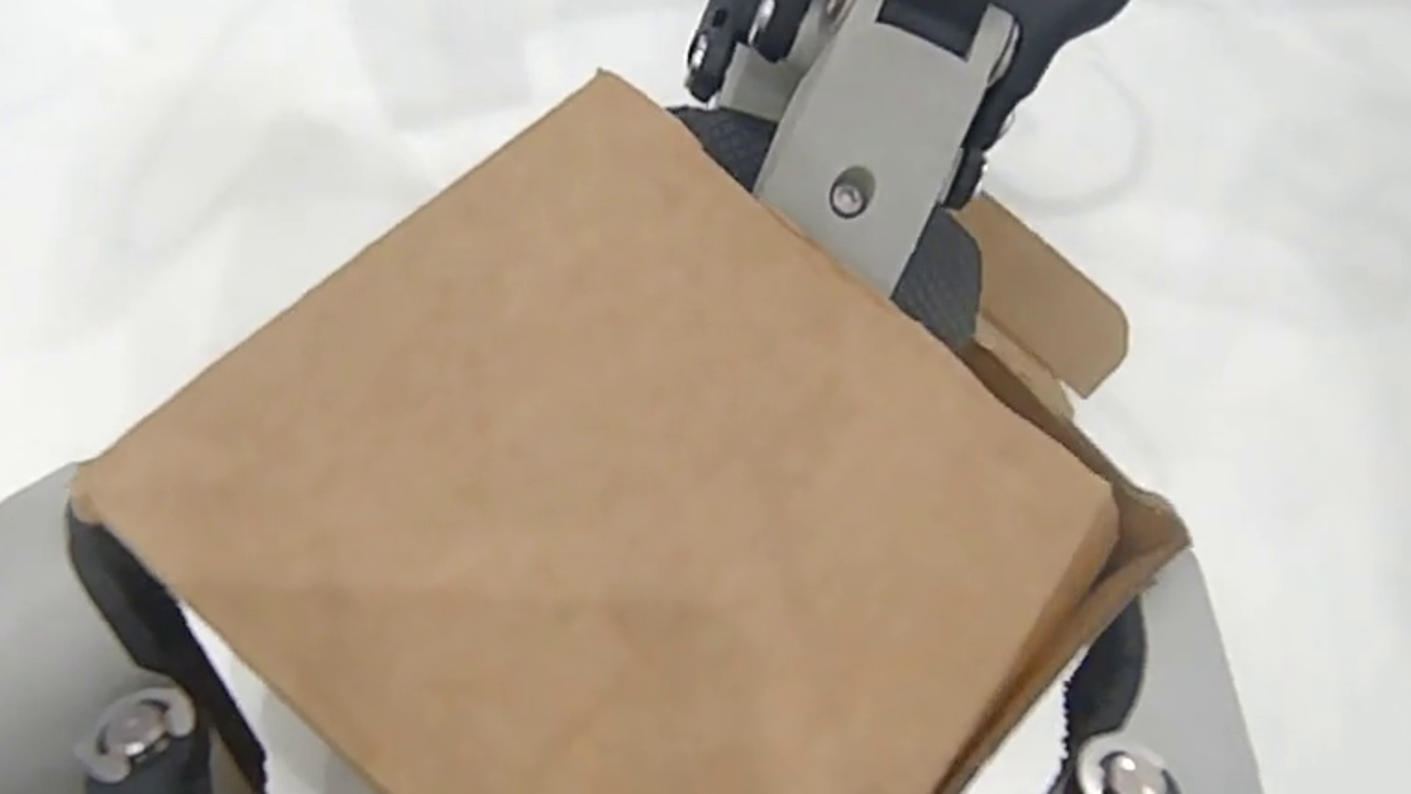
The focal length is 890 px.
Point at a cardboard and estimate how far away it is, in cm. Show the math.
Pixel: (613, 532)
Opposite edges: (405, 221), (973, 770)
Size in pixels = sqrt((973 - 405)^2 + (770 - 221)^2) = 790 px
Physical size: about 8.2 cm
Distance from the camera = focal length * physical size / size in pixels = 890 * 8.2 / 790 = 9.2 cm
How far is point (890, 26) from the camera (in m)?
0.09
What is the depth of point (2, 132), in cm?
18.2
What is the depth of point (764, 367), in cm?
9.6
